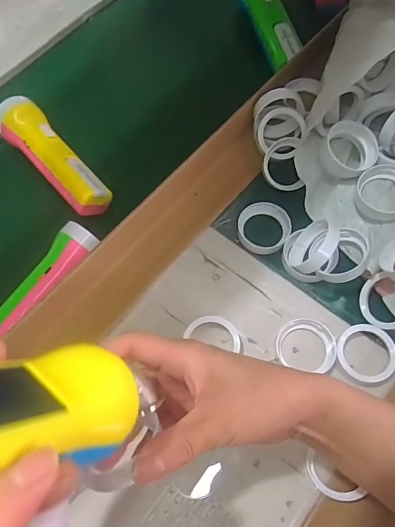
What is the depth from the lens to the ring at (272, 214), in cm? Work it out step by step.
Opposite edges: (237, 226), (292, 226)
True size across the line of sight ~ 5.7 cm
Apparent size = 292 - 237 = 55 px
Focal length ~ 400 px
Distance = focal length * true size / apparent size = 400 * 5.7 / 55 = 41.5 cm
